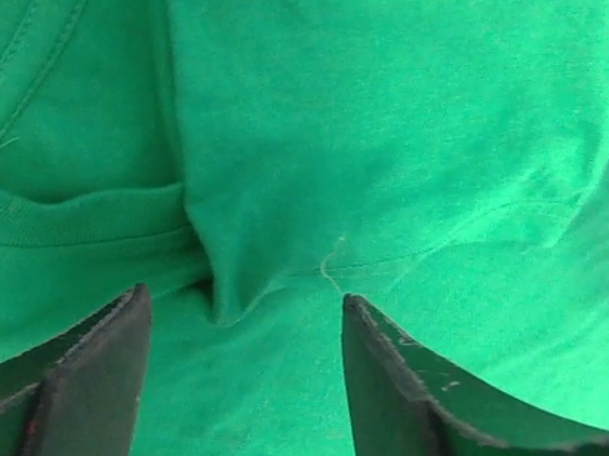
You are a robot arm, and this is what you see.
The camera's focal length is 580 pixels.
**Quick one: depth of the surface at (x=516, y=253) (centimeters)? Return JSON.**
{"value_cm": 25.1}

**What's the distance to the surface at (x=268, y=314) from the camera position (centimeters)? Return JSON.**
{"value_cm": 19.8}

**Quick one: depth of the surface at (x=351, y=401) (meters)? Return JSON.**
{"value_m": 0.134}

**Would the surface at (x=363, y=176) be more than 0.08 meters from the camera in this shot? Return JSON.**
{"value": true}

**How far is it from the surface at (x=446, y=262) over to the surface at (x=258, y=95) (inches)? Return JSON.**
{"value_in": 4.5}

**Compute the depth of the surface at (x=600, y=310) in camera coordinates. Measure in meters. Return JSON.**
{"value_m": 0.305}

